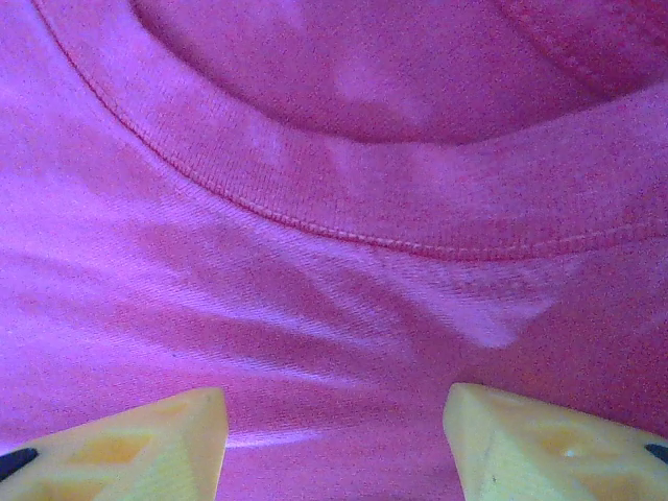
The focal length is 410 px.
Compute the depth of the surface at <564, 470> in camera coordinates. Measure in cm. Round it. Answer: Around 6 cm
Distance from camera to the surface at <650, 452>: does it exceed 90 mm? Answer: Nope
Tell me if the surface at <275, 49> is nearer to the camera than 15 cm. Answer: Yep
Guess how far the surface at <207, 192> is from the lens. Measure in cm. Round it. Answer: Around 9 cm
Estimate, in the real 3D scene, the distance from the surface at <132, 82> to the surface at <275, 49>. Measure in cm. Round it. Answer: Around 3 cm
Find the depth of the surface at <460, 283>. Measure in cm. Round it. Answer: Around 8 cm
